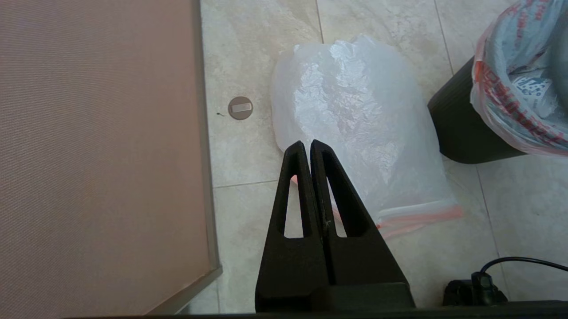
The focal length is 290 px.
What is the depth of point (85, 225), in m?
0.268
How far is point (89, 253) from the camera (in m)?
0.266
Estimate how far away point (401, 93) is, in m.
0.568
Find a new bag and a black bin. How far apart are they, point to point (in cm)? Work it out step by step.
New bag: at (359, 124), depth ~ 54.0 cm
Black bin: at (456, 133), depth ~ 57.5 cm
Gap in the image plane ~ 20.5 cm
Depth gap = 57.5 - 54.0 = 3.5 cm
Distance = sqrt(gap in the image plane**2 + depth gap**2) = sqrt(20.5**2 + 3.5**2) = 20.8 cm
